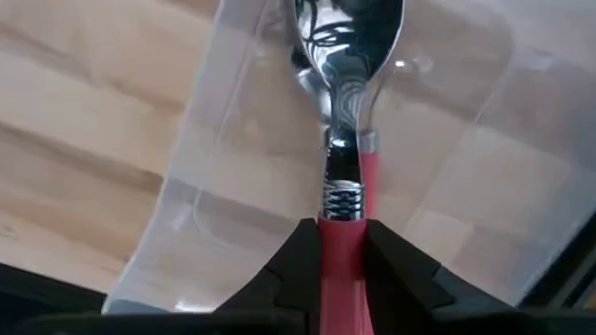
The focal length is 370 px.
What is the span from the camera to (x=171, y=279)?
24.0cm

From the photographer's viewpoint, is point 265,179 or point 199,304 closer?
point 265,179

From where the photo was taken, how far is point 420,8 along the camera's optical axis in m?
0.172

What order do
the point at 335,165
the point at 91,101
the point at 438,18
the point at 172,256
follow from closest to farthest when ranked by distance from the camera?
the point at 335,165, the point at 438,18, the point at 91,101, the point at 172,256

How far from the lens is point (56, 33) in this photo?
0.186 metres

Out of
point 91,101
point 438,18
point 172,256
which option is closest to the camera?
point 438,18

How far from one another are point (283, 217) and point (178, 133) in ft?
0.245

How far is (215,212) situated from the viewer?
0.220m

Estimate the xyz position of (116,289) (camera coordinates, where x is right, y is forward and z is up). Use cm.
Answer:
(-11.8, 24.5, -8.0)

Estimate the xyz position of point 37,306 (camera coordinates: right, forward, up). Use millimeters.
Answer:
(-176, 254, -94)

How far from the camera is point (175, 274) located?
0.238 metres

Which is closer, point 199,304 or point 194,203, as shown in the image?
point 194,203

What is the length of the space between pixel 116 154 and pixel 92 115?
24 millimetres

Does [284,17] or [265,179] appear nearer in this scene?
[284,17]

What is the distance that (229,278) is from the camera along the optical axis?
237 mm

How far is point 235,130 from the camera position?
0.200 metres

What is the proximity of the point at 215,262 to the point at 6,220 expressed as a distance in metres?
0.129

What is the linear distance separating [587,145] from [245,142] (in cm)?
18.3

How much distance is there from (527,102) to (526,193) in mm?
53

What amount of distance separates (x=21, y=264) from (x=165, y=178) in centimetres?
12.1

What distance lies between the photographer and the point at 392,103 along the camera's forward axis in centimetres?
19.0

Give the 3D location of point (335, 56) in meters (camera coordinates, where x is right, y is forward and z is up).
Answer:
(0.010, 0.093, 0.028)

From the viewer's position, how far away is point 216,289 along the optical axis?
0.791ft
